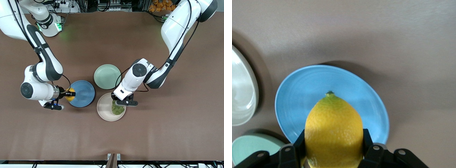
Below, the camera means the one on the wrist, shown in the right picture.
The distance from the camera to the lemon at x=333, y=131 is 122 mm.
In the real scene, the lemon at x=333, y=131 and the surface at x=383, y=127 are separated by 118 mm, point to point.
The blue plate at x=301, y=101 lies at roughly 251 mm from the camera.
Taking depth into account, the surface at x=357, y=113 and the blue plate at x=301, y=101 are 141 mm apart.
